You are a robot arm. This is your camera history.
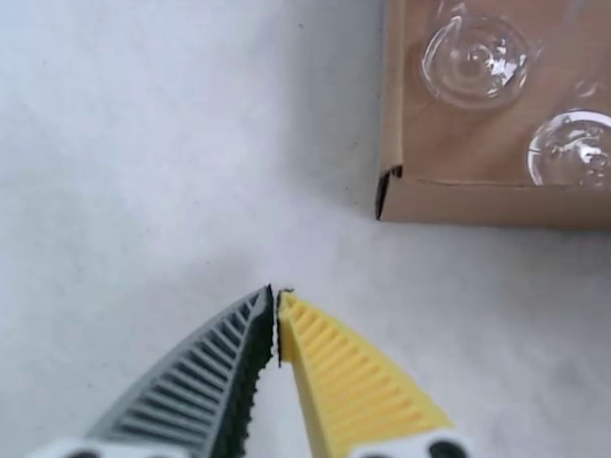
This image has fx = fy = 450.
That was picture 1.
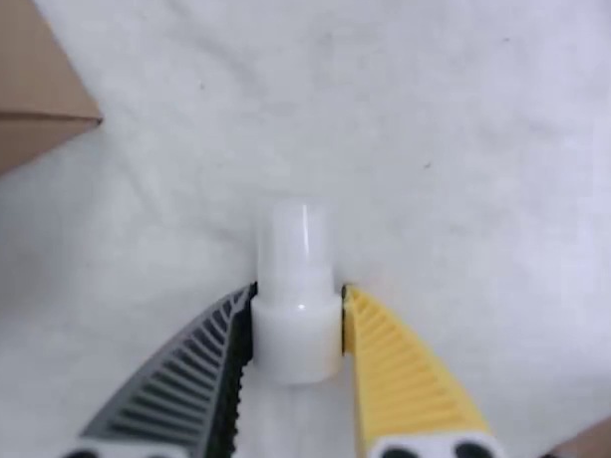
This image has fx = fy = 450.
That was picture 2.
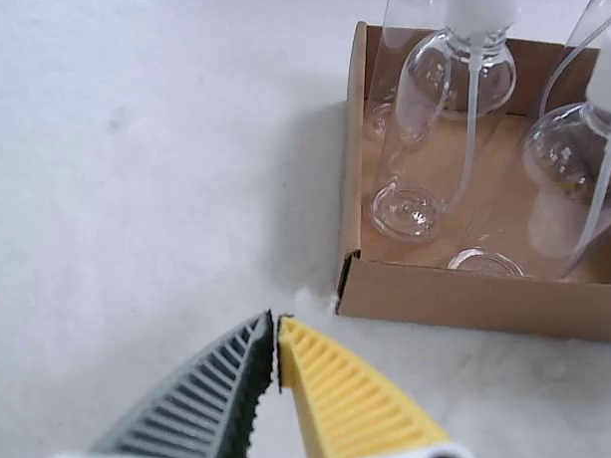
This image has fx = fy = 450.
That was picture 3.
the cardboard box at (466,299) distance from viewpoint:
22.6 cm
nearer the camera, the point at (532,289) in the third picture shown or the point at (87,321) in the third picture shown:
the point at (532,289) in the third picture shown
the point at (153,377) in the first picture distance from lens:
9.5 cm
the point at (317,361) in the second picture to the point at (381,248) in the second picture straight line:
4.4 cm
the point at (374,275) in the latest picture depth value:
21.5 cm
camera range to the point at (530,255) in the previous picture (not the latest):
14.8 cm
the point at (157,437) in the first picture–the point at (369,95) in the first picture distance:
14.3 cm
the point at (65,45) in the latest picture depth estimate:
37.3 cm
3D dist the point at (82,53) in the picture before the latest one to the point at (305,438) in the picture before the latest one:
14.6 cm
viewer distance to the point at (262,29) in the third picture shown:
39.0 cm
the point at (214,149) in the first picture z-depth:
18.6 cm
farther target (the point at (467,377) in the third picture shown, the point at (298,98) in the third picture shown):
the point at (298,98) in the third picture shown
